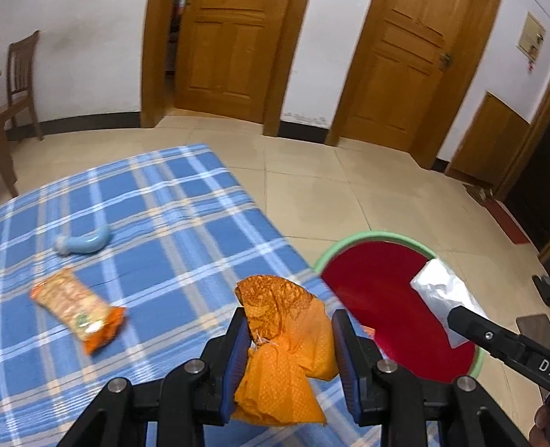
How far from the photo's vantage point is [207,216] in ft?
0.976

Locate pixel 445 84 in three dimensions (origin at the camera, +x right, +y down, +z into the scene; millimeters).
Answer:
(1352, -1176, 1649)

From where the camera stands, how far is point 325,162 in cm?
166.8

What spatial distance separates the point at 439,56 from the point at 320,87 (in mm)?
1095

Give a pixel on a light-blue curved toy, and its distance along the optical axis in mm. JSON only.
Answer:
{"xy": [84, 244], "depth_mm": 223}

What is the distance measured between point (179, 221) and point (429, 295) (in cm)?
25.3

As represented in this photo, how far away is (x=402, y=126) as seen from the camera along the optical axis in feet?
6.613

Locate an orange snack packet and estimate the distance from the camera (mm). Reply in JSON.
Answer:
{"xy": [77, 307], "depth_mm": 166}

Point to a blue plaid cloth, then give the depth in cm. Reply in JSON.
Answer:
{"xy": [175, 202], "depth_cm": 30.7}

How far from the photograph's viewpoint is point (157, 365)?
0.553ft

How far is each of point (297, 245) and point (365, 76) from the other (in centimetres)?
147.2

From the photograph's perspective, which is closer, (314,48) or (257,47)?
(314,48)

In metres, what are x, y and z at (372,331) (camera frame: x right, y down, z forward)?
(0.184, 0.204, 0.454)

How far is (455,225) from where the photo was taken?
145.6 centimetres

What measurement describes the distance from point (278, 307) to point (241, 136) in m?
1.768

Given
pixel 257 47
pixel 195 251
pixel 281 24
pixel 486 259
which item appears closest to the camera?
pixel 195 251

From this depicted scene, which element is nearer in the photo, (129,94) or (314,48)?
(314,48)

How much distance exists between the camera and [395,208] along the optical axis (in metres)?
1.435

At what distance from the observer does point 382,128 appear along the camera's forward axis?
6.636 feet

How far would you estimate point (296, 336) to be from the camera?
104mm
